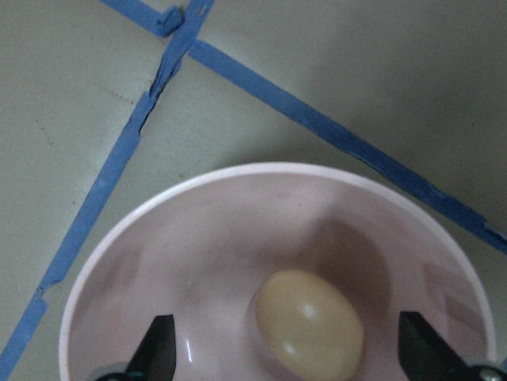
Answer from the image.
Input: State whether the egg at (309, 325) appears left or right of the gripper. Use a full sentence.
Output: The lateral correction needed for the egg at (309, 325) is to the right.
